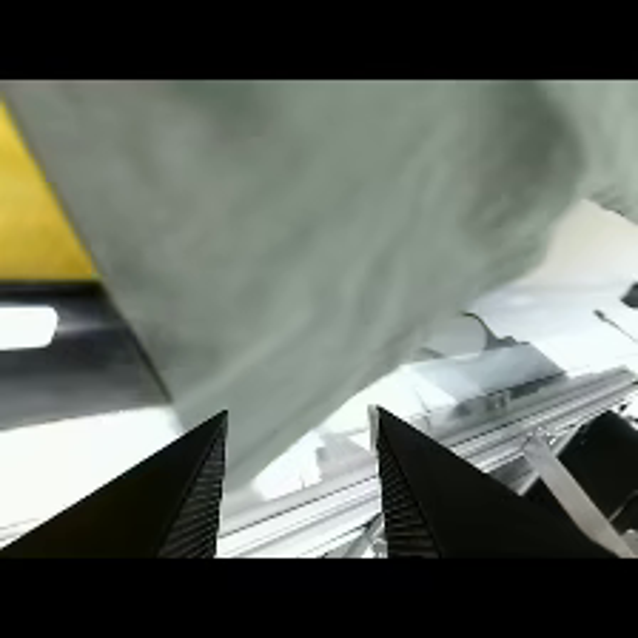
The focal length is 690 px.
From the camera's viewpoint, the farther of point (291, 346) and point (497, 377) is point (497, 377).
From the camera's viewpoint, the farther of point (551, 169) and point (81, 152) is point (551, 169).
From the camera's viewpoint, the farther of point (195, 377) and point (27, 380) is point (195, 377).
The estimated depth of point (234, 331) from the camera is 25.2 cm.
